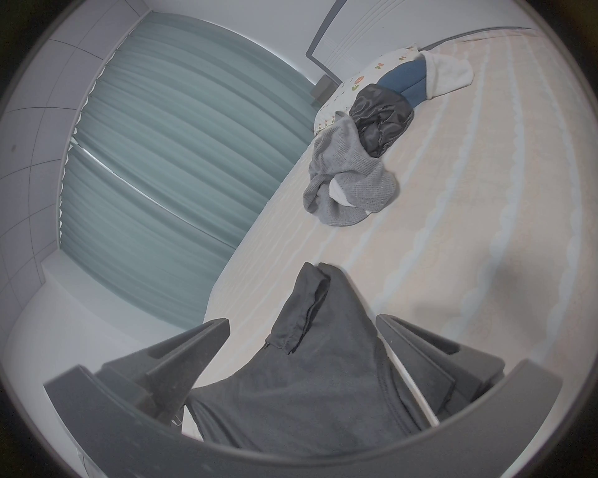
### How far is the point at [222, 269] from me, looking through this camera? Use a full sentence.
The camera is separated from the point at [222, 269] by 162 cm.

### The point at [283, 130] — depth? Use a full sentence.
The point at [283, 130] lies at roughly 123 cm from the camera.

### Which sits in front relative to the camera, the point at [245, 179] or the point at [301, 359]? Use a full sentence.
In the comparison between the point at [245, 179] and the point at [301, 359], the closer to the camera is the point at [301, 359].

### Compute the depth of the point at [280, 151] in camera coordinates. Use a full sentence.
From the lens, the point at [280, 151] is about 130 cm away.

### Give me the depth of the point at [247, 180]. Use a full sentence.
The point at [247, 180] sits 134 cm from the camera.

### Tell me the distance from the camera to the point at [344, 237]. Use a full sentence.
From where the picture was taken, the point at [344, 237] is about 26 cm away.

